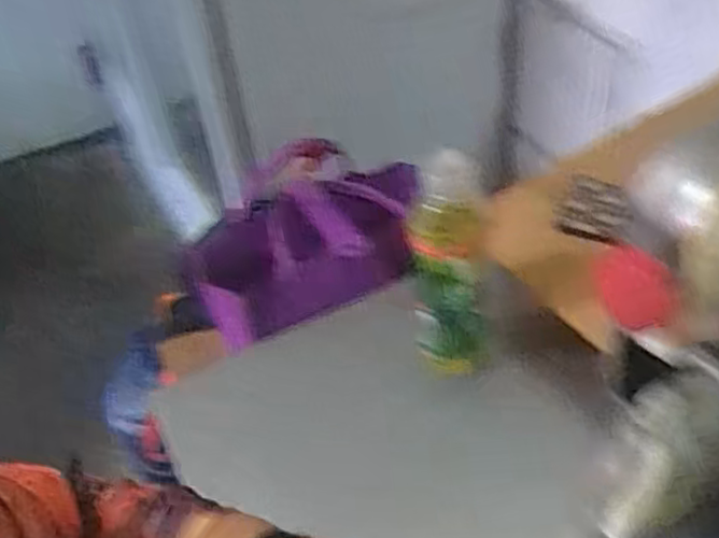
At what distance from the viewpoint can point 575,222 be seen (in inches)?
28.66

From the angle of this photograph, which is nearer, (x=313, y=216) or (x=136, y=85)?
(x=313, y=216)

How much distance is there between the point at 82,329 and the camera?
208.6cm

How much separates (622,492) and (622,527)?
0.036 m

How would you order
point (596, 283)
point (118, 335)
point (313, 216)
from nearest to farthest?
point (596, 283) < point (313, 216) < point (118, 335)

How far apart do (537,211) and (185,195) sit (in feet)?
3.856

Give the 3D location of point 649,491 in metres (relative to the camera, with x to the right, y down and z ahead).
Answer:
(0.209, 0.160, 0.551)

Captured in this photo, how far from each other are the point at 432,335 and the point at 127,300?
1471mm

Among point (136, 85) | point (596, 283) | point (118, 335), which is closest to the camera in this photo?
point (596, 283)

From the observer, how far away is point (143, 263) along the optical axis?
1.991 meters

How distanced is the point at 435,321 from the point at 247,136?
0.783m

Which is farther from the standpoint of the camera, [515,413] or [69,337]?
[69,337]

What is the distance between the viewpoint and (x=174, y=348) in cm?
96.6

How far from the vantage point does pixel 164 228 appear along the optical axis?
1.911 m

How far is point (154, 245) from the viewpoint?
6.381ft

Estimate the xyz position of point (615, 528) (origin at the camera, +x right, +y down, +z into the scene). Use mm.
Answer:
(194, 197, 581)

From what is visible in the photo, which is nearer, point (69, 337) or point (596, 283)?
point (596, 283)

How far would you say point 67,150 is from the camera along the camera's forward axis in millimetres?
2085

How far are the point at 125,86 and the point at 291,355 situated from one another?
1.258m

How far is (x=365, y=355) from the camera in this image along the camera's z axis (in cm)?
74.8

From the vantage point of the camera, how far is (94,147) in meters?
2.021

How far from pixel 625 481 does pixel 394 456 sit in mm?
206

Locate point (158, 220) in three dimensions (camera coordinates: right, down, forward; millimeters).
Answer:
(-503, -123, 1916)
